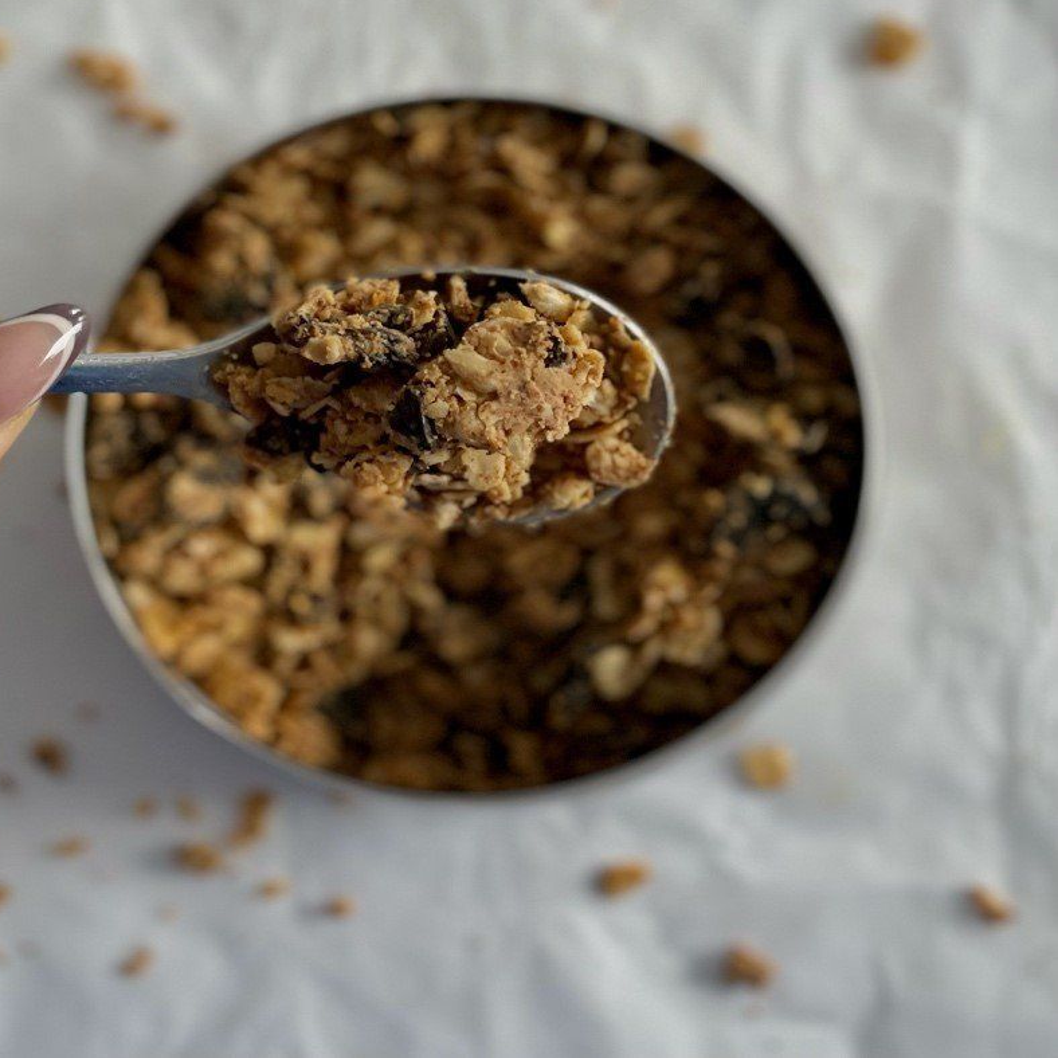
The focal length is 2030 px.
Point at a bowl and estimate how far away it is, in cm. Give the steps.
Pixel: (565, 784)
Opposite edges: (120, 629), (866, 441)
Size in the image = √((866 − 120)² + (629 − 441)²) = 769 px
Actual size ≈ 12.5 cm
Distance from the camera = focal length × actual size / size in the image = 2030 × 12.5 / 769 = 33.0 cm
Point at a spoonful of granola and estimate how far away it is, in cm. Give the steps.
Pixel: (458, 394)
Opposite edges: (216, 377), (671, 410)
Size in the image = √((671 − 216)² + (410 − 377)²) = 456 px
Actual size ≈ 6.1 cm
Distance from the camera = focal length × actual size / size in the image = 2030 × 6.1 / 456 = 27.2 cm
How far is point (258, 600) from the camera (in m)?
0.343
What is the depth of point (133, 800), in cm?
36.2
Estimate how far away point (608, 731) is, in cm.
34.6
